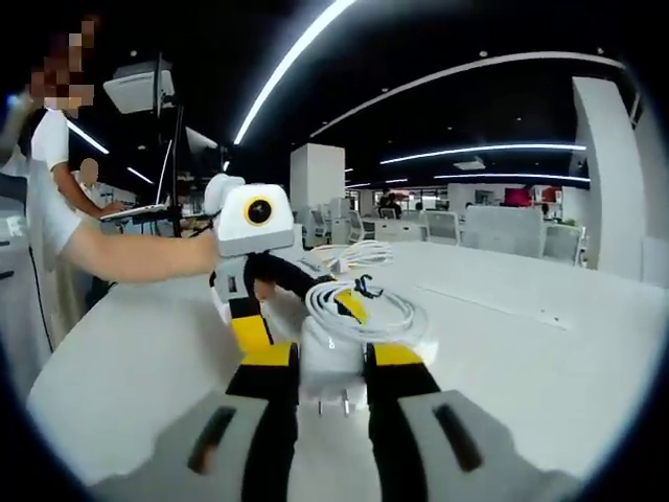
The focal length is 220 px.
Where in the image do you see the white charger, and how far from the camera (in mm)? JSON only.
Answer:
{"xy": [331, 360], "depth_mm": 105}

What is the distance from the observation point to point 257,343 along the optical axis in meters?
0.127

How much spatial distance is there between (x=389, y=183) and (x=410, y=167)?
677mm

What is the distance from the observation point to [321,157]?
4686mm

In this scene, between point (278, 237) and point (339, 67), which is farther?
point (339, 67)

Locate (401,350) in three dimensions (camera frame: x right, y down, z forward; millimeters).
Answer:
(34, 50, 98)

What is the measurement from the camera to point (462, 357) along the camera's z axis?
16.9cm

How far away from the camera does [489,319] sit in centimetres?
23.3

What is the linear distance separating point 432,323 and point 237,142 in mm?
5454

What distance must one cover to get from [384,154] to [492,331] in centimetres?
549.9

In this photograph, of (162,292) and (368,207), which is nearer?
(162,292)

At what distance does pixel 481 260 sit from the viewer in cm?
60.9

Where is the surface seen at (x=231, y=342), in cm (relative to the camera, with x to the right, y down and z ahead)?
(-10.8, 9.8, 20.2)

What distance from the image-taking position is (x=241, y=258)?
0.644 ft

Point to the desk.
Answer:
(523, 346)

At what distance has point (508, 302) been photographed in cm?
27.2

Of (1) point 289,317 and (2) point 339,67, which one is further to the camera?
(2) point 339,67

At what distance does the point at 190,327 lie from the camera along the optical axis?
0.714ft

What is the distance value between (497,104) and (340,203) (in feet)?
11.117
